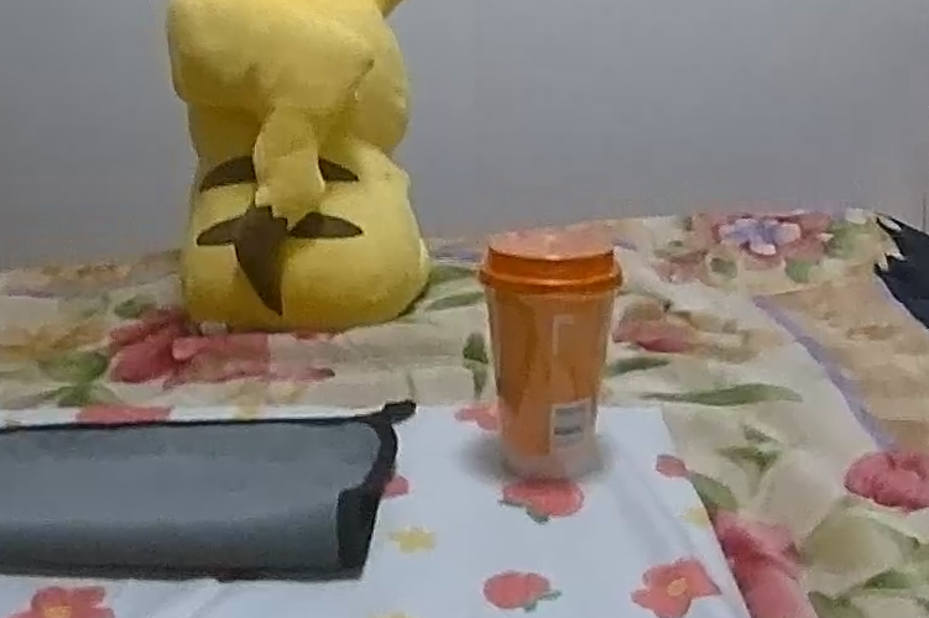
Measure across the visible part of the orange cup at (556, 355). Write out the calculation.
Physical size ≈ 6.5 cm
Endpoints: (491, 355), (605, 355)
Size in the image = 605 − 491 = 114 px
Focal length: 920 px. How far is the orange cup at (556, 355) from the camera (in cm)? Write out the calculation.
Depth = focal length × physical size / size in the image = 920 × 6.5 / 114 = 52.5 cm
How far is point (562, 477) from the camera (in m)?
0.532
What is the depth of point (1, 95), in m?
1.792
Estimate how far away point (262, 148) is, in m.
0.785
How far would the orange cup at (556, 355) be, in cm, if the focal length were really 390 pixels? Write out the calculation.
Depth = focal length × physical size / size in the image = 390 × 6.5 / 114 = 22.2 cm
